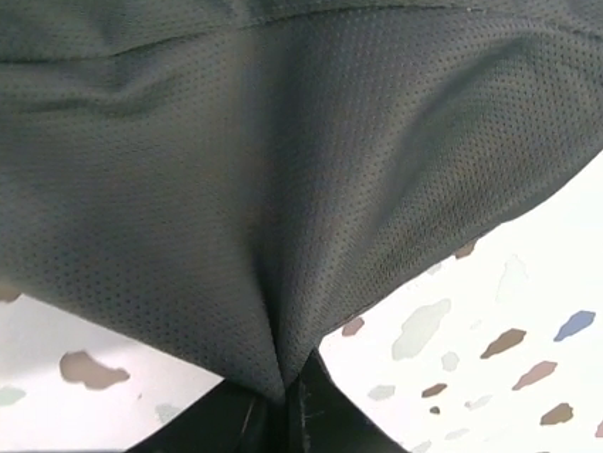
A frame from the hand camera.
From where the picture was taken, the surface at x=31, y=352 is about 14.6 centimeters away.
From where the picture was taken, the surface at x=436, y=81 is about 12.9 centimeters away.
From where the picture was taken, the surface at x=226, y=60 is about 12.6 centimeters away.
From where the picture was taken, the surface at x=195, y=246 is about 12.8 centimeters away.
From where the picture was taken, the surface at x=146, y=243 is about 12.4 centimeters away.
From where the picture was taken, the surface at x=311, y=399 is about 9.5 centimeters away.
